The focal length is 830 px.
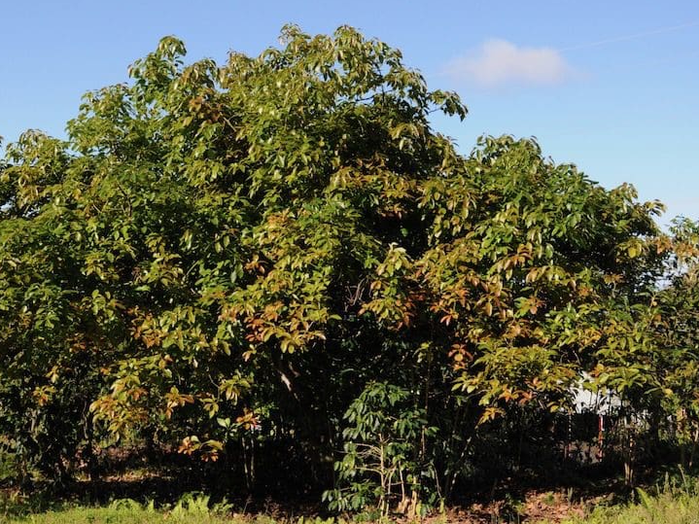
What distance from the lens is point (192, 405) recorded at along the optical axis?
8707mm

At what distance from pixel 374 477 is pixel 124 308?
11.5 ft

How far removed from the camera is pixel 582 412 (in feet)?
40.4

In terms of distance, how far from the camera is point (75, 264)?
8.16 metres

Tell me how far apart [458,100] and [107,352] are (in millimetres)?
4925

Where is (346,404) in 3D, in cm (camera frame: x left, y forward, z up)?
(4, 953, -163)

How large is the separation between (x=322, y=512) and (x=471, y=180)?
4412mm

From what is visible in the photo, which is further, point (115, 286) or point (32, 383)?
point (32, 383)

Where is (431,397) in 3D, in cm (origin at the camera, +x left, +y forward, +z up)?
(-91, 958, -153)

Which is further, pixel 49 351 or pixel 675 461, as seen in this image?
pixel 675 461

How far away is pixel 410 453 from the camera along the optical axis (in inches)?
356

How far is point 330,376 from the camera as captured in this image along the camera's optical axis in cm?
933

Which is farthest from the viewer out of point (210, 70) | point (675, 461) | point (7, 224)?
point (675, 461)

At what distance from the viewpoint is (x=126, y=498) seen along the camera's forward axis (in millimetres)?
9862

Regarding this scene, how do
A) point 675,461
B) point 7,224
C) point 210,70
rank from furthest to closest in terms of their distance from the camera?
point 675,461, point 210,70, point 7,224

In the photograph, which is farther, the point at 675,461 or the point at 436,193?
the point at 675,461

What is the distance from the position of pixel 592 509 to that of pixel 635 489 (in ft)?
2.48

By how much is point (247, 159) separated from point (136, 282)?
67.8 inches

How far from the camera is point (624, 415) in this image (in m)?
11.4

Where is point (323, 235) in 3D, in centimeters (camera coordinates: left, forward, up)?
(25, 764, 24)

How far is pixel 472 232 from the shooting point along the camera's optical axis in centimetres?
849

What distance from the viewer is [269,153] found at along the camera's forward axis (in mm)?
8440

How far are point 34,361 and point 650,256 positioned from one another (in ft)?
23.1
